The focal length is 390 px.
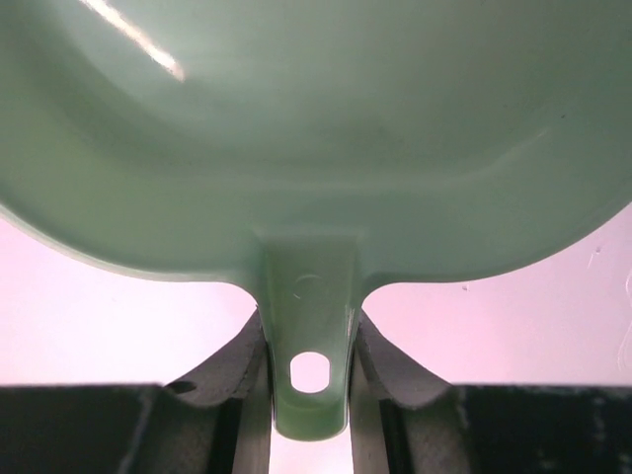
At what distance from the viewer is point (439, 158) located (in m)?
0.104

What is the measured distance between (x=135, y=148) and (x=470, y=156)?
8.7cm

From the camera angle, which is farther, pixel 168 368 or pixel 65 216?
pixel 168 368

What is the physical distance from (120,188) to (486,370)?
30.9 centimetres

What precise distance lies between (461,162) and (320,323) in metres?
0.057

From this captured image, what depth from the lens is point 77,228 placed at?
8.7cm

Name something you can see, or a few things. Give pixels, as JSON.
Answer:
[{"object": "dustpan", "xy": [316, 118]}]

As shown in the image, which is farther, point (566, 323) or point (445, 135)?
point (566, 323)

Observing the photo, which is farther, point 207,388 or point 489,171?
point 489,171

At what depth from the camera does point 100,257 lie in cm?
8.9

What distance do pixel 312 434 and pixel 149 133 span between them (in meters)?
0.093

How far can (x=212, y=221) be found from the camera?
0.100m

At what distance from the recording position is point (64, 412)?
33 mm

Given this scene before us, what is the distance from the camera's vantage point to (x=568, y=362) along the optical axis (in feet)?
1.043

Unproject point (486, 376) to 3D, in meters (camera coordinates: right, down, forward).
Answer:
(0.137, 0.112, 0.315)

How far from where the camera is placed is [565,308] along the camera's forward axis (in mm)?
299

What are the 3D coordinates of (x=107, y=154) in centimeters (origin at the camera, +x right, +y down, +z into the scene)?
(-5.3, -2.1, 9.6)

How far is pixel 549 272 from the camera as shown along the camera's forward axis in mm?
287
